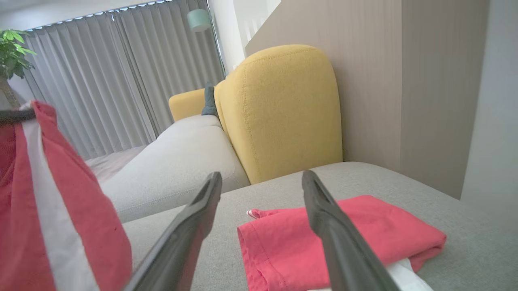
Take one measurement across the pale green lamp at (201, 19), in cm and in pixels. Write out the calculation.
Physical size ≈ 33.4 cm
Opposite edges: (188, 23), (210, 17)
Size in the image = √((210 − 188)² + (23 − 17)²) = 23 px
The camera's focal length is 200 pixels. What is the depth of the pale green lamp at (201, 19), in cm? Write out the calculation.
Distance from the camera = focal length × physical size / size in the image = 200 × 33.4 / 23 = 290.4 cm
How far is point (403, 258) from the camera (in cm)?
20.1
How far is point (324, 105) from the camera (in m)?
0.566
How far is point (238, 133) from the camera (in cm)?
62.2
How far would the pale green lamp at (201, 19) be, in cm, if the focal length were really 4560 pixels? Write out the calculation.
Distance from the camera = focal length × physical size / size in the image = 4560 × 33.4 / 23 = 6621.9 cm
